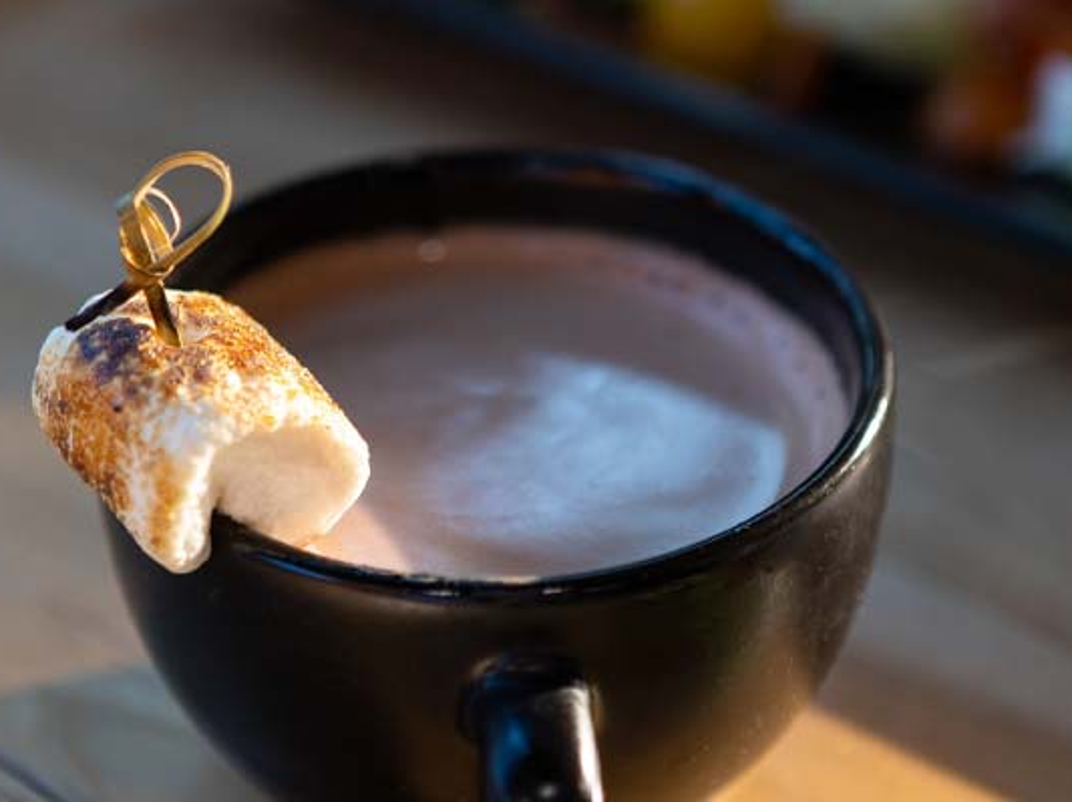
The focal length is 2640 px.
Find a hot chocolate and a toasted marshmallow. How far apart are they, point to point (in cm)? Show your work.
Hot chocolate: pixel (548, 394), depth: about 40.0 cm
Toasted marshmallow: pixel (198, 429), depth: about 31.8 cm
Gap in the image plane: about 4.5 cm
Depth gap = 40.0 - 31.8 = 8.2 cm
Straight-line distance = sqrt(gap in the image plane^2 + depth gap^2) = sqrt(4.5^2 + 8.2^2) = 9.4 cm
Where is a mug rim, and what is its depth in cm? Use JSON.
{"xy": [670, 559], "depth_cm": 32.3}
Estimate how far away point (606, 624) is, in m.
0.323
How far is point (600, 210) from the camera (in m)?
0.421
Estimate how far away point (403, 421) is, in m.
0.390
